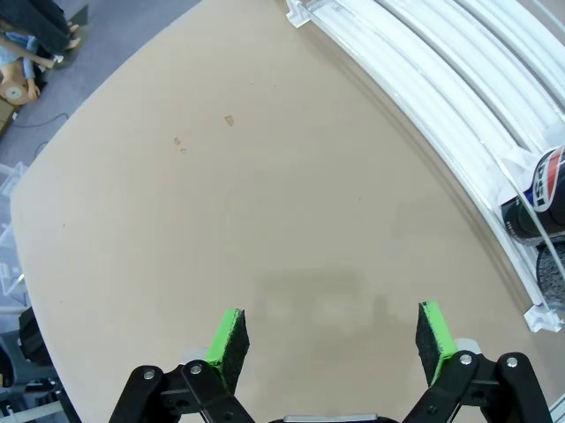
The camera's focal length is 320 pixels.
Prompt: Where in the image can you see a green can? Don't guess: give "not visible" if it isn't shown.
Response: not visible

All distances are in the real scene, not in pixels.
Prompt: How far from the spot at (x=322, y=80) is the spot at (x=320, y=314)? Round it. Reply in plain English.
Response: Looks like 20 cm.

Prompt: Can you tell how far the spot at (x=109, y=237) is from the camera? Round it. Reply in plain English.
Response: Around 30 cm.

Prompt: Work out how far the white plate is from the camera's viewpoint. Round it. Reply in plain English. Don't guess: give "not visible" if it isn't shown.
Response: not visible

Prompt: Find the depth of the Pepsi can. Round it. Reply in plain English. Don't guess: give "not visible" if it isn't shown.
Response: Looks like 14 cm.

